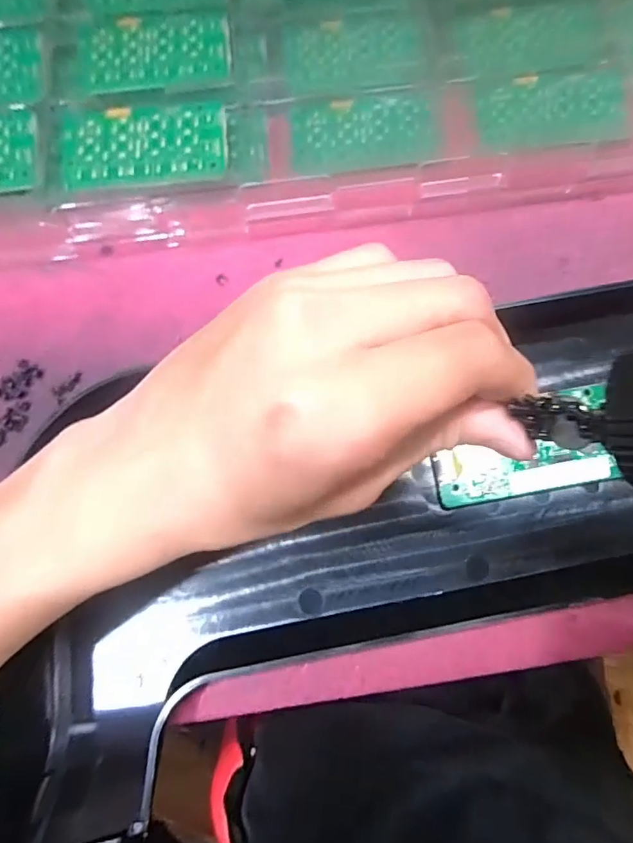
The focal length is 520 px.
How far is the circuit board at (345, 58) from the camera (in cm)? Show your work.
Endpoints: (283, 64), (420, 43)
Physical size ~ 9.1 cm
Apparent size = sqrt((420 - 283)**2 + (64 - 43)**2) = 139 px
Distance = focal length * physical size / apparent size = 520 * 9.1 / 139 = 34.0 cm
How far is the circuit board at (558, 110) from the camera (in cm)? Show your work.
Endpoints: (476, 119), (624, 102)
Physical size ~ 9.4 cm
Apparent size = sqrt((624 - 476)**2 + (119 - 102)**2) = 149 px
Distance = focal length * physical size / apparent size = 520 * 9.4 / 149 = 32.8 cm
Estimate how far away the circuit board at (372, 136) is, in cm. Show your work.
Endpoints: (291, 148), (437, 130)
Physical size ~ 9.2 cm
Apparent size = sqrt((437 - 291)**2 + (148 - 130)**2) = 147 px
Distance = focal length * physical size / apparent size = 520 * 9.2 / 147 = 32.5 cm
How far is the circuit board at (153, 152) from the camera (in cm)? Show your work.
Endpoints: (58, 152), (227, 138)
Physical size ~ 9.7 cm
Apparent size = sqrt((227 - 58)**2 + (152 - 138)**2) = 170 px
Distance = focal length * physical size / apparent size = 520 * 9.7 / 170 = 29.7 cm
